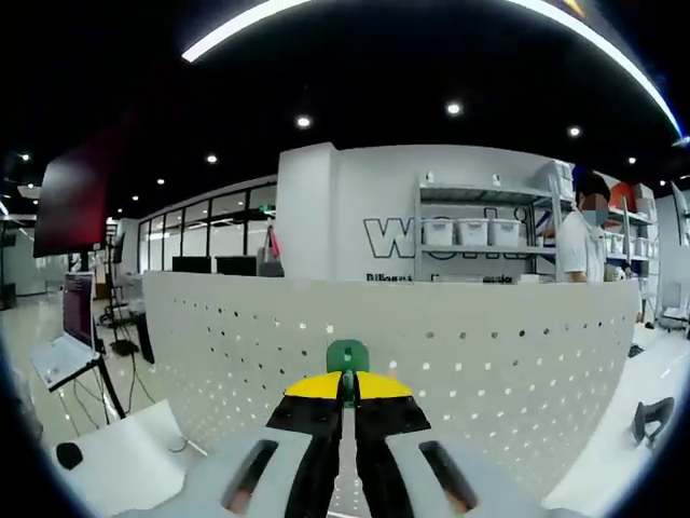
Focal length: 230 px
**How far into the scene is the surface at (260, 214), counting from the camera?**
About 354.7 centimeters.

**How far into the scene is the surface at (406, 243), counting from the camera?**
About 252.2 centimeters.

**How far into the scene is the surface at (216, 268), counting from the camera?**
About 360.8 centimeters.

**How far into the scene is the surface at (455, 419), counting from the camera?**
About 14.9 centimeters.

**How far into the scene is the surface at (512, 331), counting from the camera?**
About 13.7 centimeters.

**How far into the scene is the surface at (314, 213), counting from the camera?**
About 254.4 centimeters.

